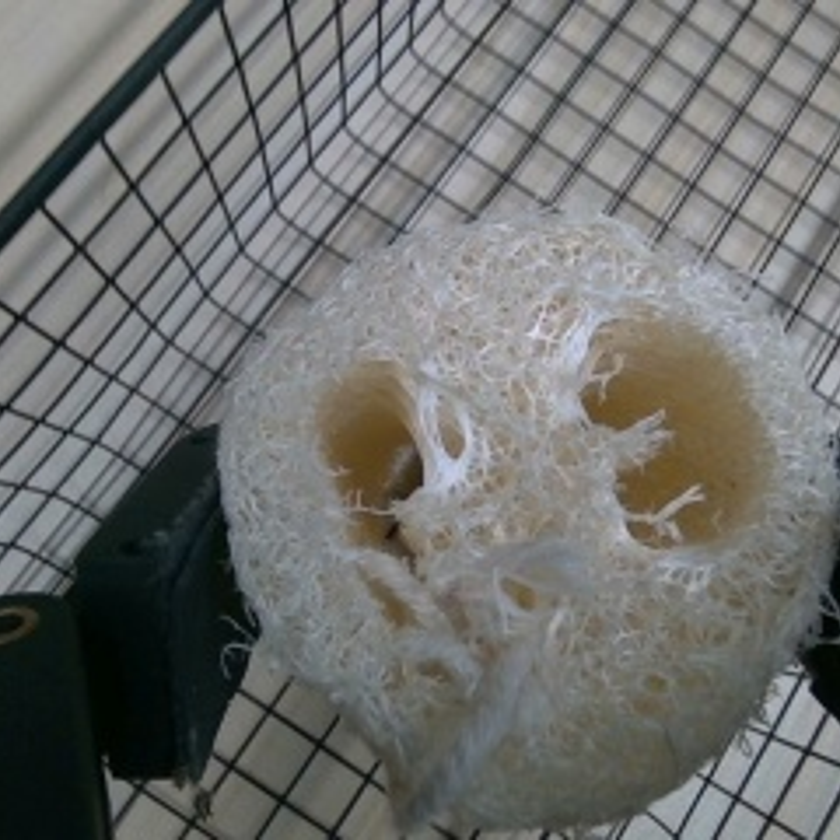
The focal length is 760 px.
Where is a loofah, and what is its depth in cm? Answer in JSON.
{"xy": [530, 481], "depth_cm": 6.2}
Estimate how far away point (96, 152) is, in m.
0.18
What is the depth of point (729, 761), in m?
0.17
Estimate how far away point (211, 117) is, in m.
0.18
